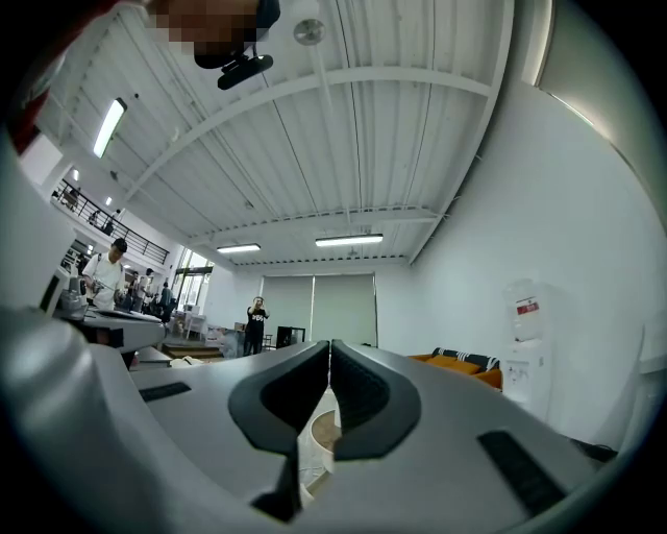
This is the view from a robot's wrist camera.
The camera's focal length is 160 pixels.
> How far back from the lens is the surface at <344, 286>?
4083 mm
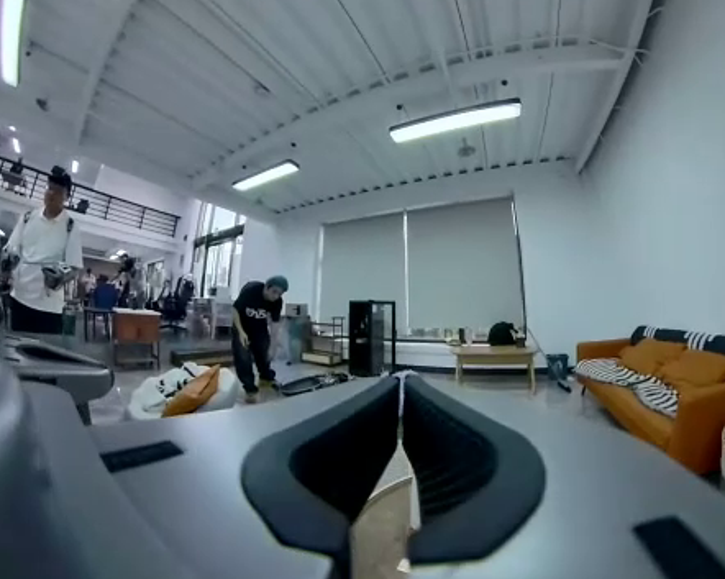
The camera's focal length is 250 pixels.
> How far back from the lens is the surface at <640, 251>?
1301 mm
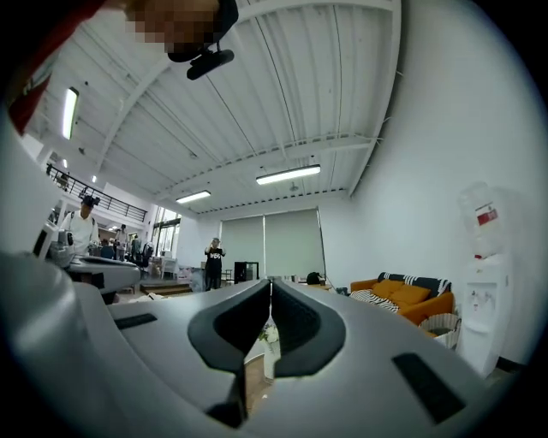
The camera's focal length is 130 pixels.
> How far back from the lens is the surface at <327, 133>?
1663 mm
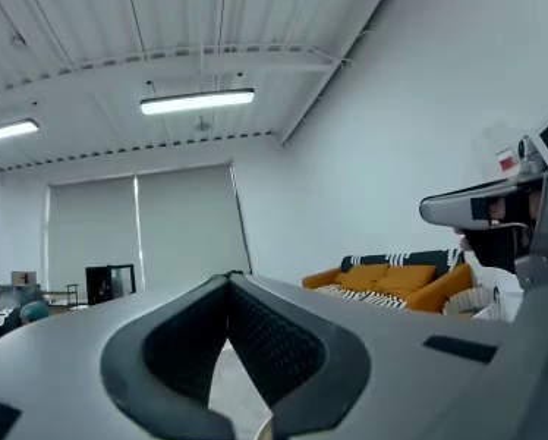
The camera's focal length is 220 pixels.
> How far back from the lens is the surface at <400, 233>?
2038 mm
